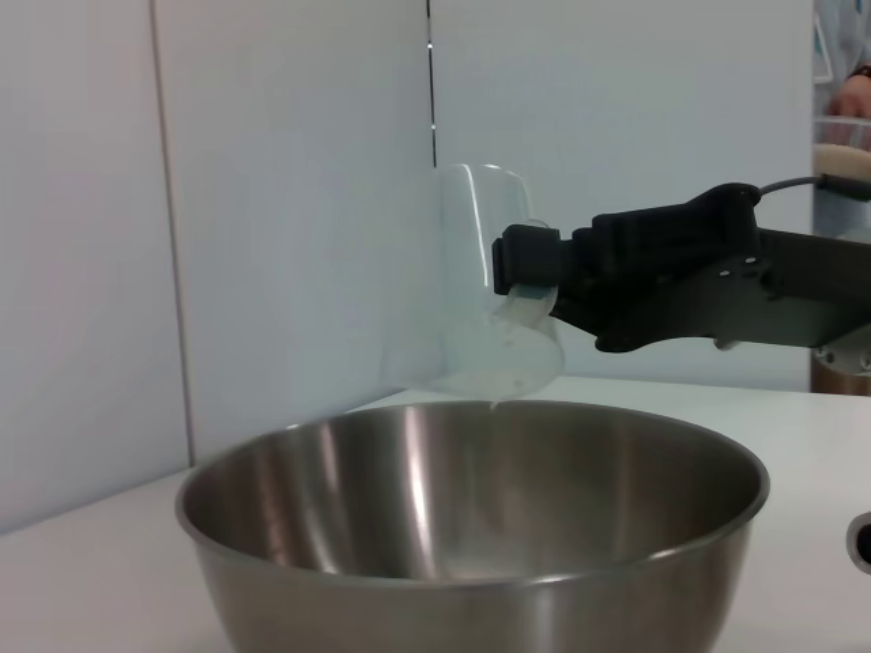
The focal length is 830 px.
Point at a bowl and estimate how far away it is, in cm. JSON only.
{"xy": [470, 510], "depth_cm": 42.3}
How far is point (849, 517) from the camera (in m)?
0.485
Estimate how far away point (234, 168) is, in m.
0.679
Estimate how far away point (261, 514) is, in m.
0.365
